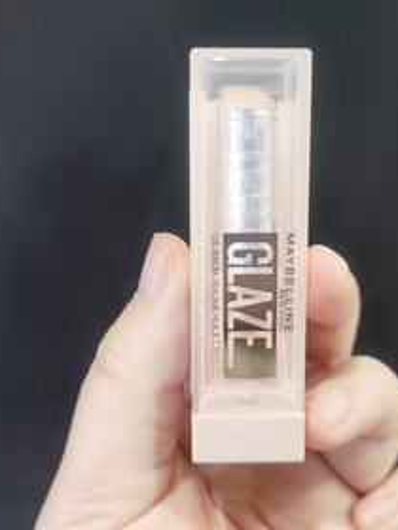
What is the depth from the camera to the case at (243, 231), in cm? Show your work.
Edges: (248, 49), (248, 463)
True size parallel to the image plane ≈ 8.4 cm
Size in the image = 463 − 49 = 414 px
Focal length ≈ 510 px
Distance = focal length × true size / size in the image = 510 × 8.4 / 414 = 10.3 cm
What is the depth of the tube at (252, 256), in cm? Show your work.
Edges: (249, 49), (249, 461)
True size parallel to the image plane ≈ 8.3 cm
Size in the image = 461 − 49 = 412 px
Distance = focal length × true size / size in the image = 510 × 8.3 / 412 = 10.3 cm
